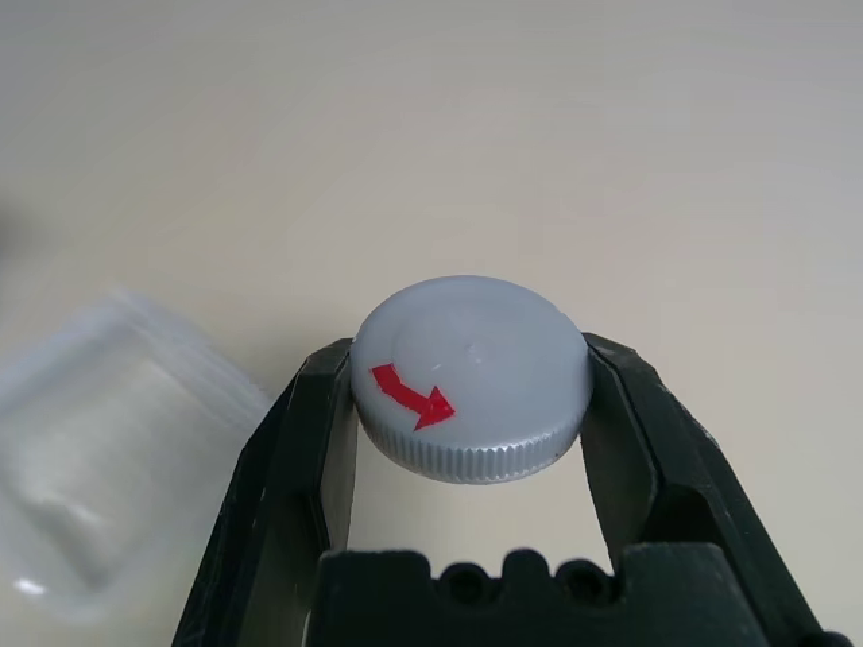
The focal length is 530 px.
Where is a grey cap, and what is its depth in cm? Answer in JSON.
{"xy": [471, 376], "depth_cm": 10.8}
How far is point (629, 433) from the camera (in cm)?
9.4
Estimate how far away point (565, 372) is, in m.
0.11
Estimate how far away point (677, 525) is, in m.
0.08
